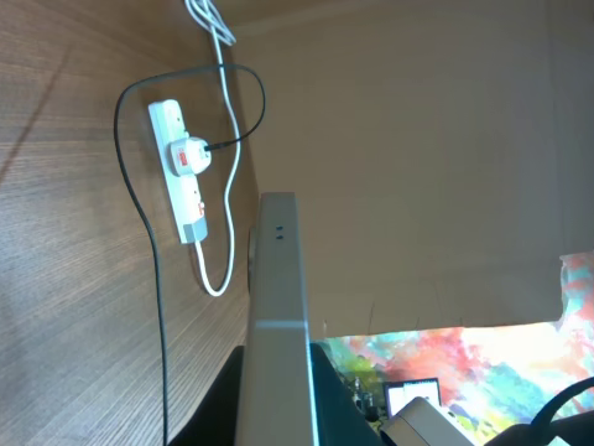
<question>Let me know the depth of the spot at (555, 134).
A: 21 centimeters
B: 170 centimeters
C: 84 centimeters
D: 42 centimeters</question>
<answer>C</answer>
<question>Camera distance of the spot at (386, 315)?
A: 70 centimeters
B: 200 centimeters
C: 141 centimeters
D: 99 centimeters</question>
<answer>D</answer>
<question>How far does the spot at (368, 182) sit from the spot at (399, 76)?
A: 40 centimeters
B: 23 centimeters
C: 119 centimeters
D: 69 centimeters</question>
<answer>B</answer>
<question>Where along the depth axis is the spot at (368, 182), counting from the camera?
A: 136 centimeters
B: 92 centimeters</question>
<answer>B</answer>
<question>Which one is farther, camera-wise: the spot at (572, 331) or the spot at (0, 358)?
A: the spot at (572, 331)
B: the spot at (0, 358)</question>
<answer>A</answer>
